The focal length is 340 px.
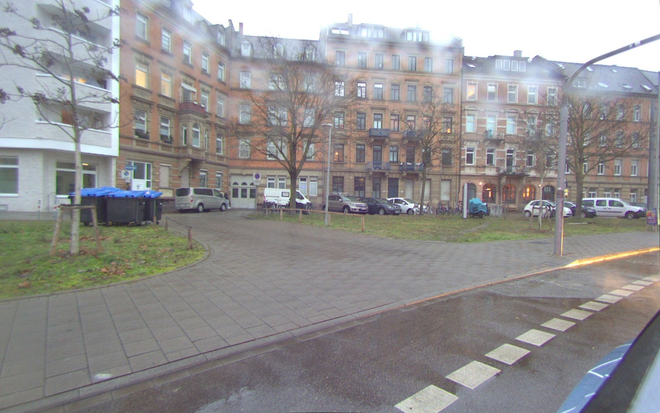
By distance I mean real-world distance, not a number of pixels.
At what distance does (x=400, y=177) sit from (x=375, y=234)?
27711 mm

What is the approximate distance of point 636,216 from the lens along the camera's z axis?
27121 mm

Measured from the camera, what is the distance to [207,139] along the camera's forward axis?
33865 millimetres

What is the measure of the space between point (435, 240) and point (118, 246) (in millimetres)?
9278

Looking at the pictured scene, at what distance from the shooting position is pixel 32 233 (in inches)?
434

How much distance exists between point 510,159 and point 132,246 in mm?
43942

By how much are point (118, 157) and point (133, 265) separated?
71.4 feet

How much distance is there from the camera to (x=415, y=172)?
39245 mm

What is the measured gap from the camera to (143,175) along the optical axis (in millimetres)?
26916

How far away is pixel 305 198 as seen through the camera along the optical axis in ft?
111

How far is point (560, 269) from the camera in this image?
8.01 meters

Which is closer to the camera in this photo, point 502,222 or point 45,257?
point 45,257

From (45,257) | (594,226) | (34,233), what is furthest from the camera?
(594,226)

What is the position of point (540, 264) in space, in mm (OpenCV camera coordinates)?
(5390, 1492, 8558)

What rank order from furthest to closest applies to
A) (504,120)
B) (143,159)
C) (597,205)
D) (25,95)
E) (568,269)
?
(504,120)
(597,205)
(143,159)
(568,269)
(25,95)

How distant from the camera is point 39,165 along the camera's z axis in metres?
21.4

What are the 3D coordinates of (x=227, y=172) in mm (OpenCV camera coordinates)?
(-10609, -3086, 36684)

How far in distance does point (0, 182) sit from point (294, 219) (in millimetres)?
19216

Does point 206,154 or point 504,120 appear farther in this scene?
point 504,120

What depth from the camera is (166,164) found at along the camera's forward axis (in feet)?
94.9

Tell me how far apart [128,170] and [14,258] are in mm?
18987

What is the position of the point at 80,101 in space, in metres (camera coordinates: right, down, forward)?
(-5.02, -1.99, 6.98)

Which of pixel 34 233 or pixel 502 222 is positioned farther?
pixel 502 222
